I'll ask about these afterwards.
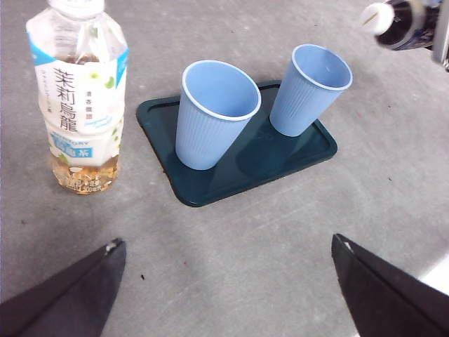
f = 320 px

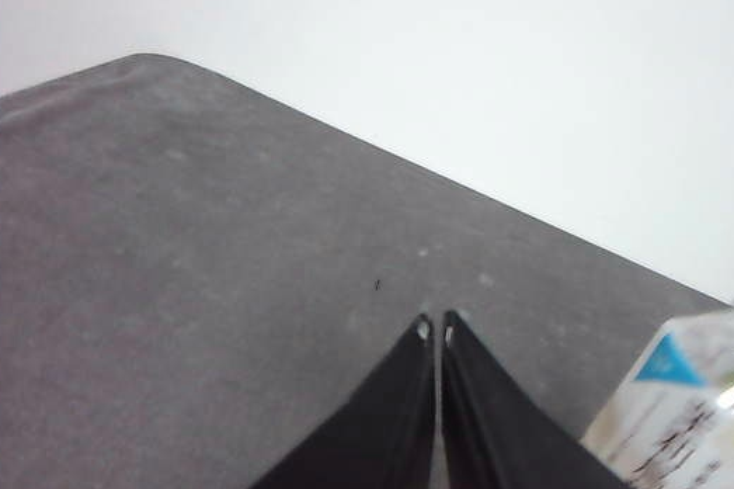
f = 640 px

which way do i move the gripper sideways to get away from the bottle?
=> Left.
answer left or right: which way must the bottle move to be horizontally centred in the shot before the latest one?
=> Right.
